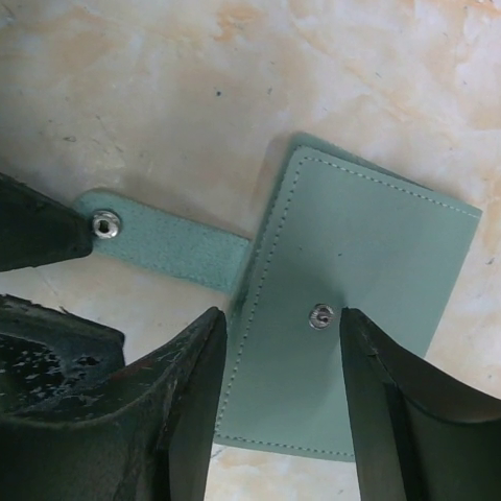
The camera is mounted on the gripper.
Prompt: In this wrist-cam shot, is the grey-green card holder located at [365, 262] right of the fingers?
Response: yes

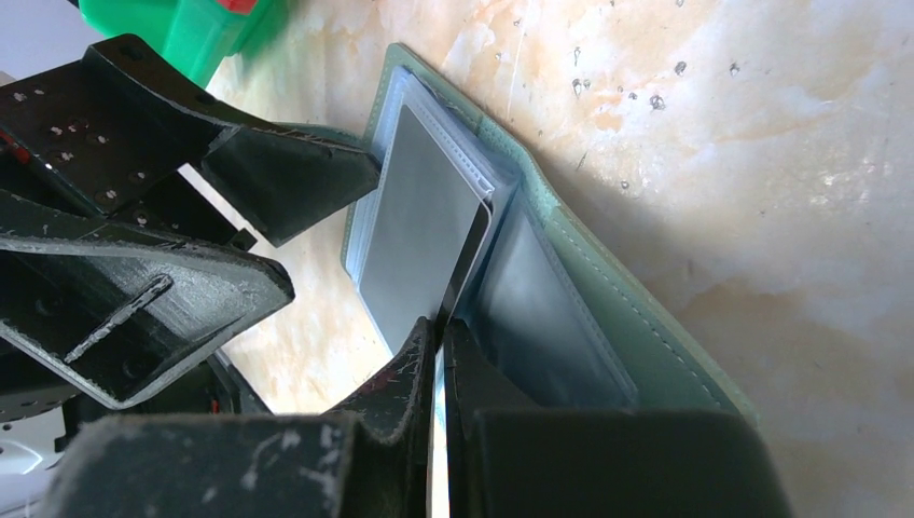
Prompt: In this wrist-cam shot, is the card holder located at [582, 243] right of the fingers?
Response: yes

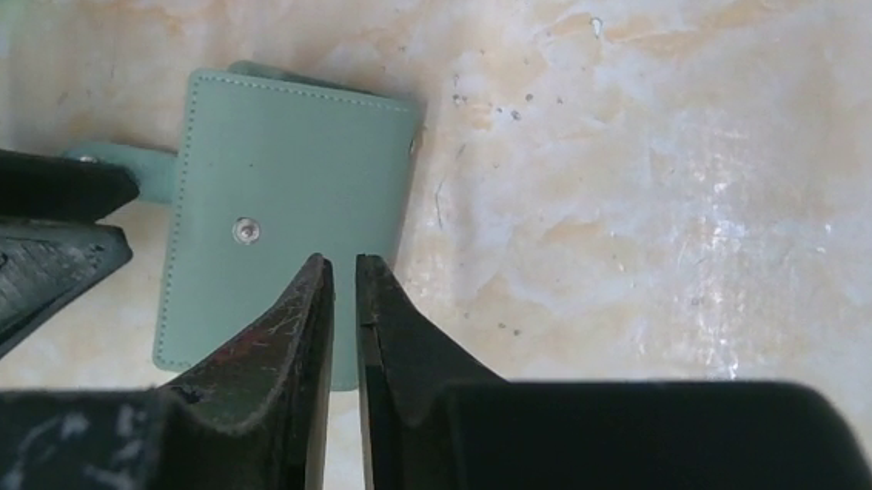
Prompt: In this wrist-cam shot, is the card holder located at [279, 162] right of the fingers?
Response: no

